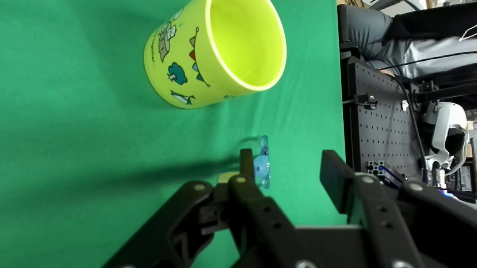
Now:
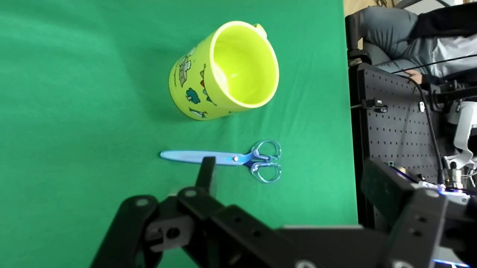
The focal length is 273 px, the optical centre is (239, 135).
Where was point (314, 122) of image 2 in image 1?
[308, 117]
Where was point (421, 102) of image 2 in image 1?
[403, 101]
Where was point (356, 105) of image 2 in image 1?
[347, 100]
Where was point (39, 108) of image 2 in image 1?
out of view
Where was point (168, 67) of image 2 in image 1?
[142, 38]
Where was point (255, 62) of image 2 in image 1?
[255, 37]
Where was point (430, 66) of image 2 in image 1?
[402, 67]
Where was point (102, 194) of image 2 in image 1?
[46, 205]
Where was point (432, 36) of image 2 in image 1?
[404, 38]
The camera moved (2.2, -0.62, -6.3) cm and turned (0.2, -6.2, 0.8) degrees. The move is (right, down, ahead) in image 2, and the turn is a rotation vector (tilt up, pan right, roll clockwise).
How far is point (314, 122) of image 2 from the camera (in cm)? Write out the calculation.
Same point in image 1: (308, 117)
Lens distortion: small
With the camera's turn undone = (308, 117) rotated by (-0.2, 6.2, -0.8) degrees = (340, 116)
Parallax in x = 340 − 314 = 26 px
Pixels from centre = 340 − 239 = 101 px
Depth = (focal length × move right − pixels from centre × move ahead) / parallax = (273 × 2.2 − 101 × (-6.3)) / 26 = (600.6 − (-636.3)) / 26 = 1236.9 / 26 = 47.6 cm
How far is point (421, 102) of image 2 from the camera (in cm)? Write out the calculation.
Same point in image 1: (403, 101)
Lens distortion: small
With the camera's turn undone = (403, 101) rotated by (-0.2, 6.2, -0.8) degrees = (446, 97)
Parallax in x = 446 − 421 = 25 px
Pixels from centre = 446 − 239 = 207 px
Depth = (focal length × move right − pixels from centre × move ahead) / parallax = (273 × 2.2 − 207 × (-6.3)) / 25 = (600.6 − (-1304.1)) / 25 = 1904.7 / 25 = 76.2 cm
